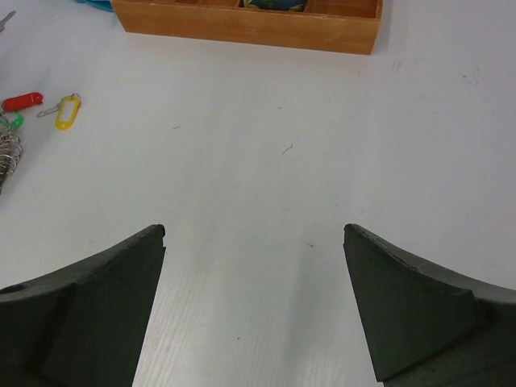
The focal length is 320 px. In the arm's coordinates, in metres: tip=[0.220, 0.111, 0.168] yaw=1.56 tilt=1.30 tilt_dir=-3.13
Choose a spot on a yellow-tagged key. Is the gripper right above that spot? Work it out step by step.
Yellow-tagged key: pixel (68, 105)
Spot straight below the gripper: (269, 280)
Offset right in the image: about -0.255 m
Offset up in the image: about 0.222 m
Image right, in the arm's axes = (cos(yaw), sin(yaw)) = (cos(1.56), sin(1.56)) = (0.011, 1.000)
Image up, in the arm's axes = (-sin(yaw), cos(yaw)) = (-1.000, 0.011)
Move = offset right * image right + offset up * image up = -0.255 * (0.011, 1.000) + 0.222 * (-1.000, 0.011) = (-0.225, -0.253) m
Goal = tip + move = (0.220, 0.111) + (-0.225, -0.253) = (-0.005, -0.142) m
Distance to move = sqrt((-0.225)^2 + (-0.253)^2) = 0.339 m
Lined up (within 0.02 m)? 0.339 >= 0.02, so no
